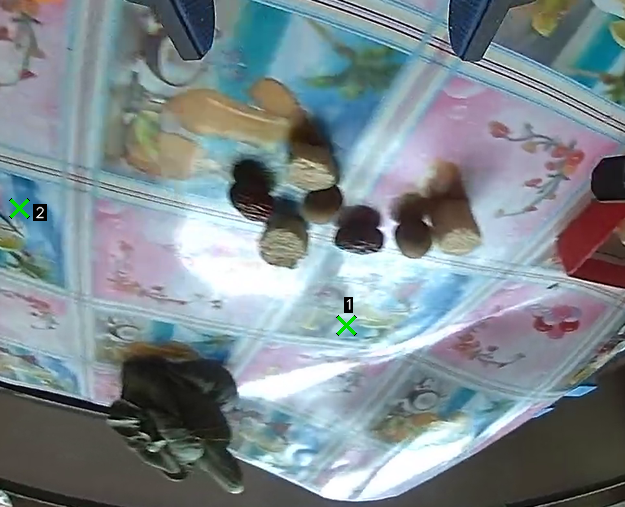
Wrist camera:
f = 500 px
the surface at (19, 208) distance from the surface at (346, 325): 263 mm
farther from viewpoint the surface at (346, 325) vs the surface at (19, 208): The surface at (346, 325)
